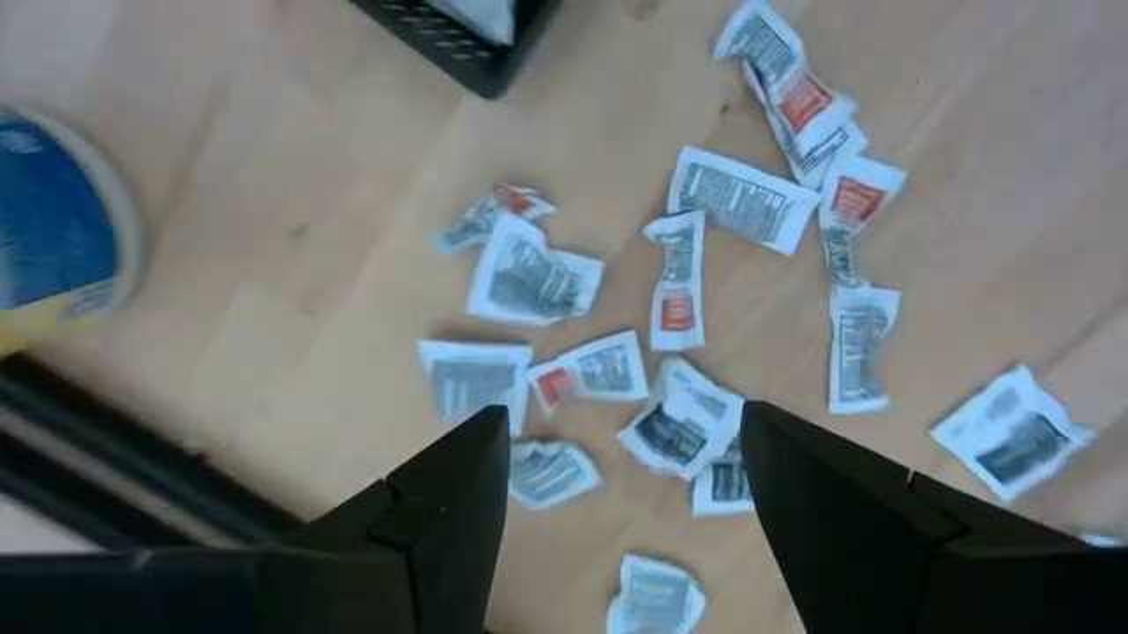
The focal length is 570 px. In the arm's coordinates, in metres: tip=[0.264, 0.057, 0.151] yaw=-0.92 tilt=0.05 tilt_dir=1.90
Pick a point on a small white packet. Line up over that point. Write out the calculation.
Small white packet: at (1012, 434)
Where the gripper would land: (609, 252)
Error right in the picture ~ 0.192 m
Error up in the picture ~ -0.085 m
Picture right, in the arm's axes = (cos(yaw), sin(yaw)) = (cos(-0.92), sin(-0.92)) = (0.606, -0.796)
Picture up, in the arm's axes = (-sin(yaw), cos(yaw)) = (0.796, 0.606)
Move = error right * picture right + error up * picture up = 0.192 * (0.606, -0.796) + (-0.085) * (0.796, 0.606) = (0.049, -0.204) m
New position = tip + move = (0.264, 0.057) + (0.049, -0.204) = (0.313, -0.147) m
Length of the move = sqrt(0.049**2 + (-0.204)**2) = 0.210 m
Lined up to begin with (within 0.02 m)? 0.210 >= 0.02, so no
